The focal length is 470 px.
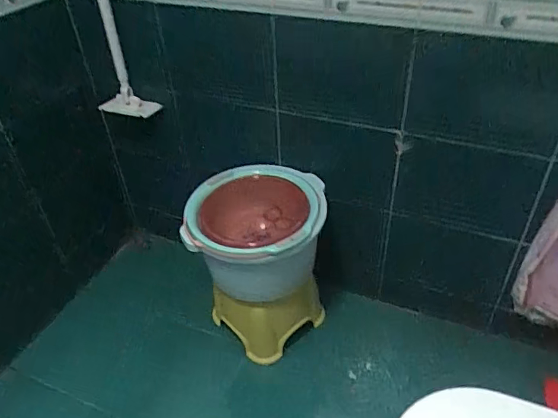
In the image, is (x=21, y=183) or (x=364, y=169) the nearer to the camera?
(x=364, y=169)

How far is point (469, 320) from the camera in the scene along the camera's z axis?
1429 millimetres

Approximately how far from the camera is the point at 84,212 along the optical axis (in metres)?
1.695

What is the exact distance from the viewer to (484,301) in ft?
4.524

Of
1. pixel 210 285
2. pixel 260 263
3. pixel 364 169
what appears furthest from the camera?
pixel 210 285

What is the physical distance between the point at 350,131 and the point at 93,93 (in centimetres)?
83.1

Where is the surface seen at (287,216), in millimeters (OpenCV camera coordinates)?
(25, 23, 1325)

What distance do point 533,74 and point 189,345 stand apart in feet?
4.145

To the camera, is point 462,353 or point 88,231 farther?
point 88,231

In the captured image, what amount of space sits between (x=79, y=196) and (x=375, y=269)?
105.2 centimetres

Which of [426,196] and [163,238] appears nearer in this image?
[426,196]

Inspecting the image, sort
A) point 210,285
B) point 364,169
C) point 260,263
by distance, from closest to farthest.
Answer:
point 260,263, point 364,169, point 210,285

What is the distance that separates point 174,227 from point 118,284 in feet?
0.982

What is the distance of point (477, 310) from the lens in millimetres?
1405

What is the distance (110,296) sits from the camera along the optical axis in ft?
5.522

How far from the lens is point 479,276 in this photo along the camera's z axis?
136.3 centimetres

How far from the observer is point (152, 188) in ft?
5.275

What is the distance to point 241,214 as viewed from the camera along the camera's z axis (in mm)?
1349

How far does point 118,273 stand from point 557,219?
1.401 m

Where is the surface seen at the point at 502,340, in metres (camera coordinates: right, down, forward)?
(0.668, 0.393, 1.392)

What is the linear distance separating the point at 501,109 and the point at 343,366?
915 mm

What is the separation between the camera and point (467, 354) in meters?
1.474

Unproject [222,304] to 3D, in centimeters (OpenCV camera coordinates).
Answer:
(-18.6, 31.2, 153.3)
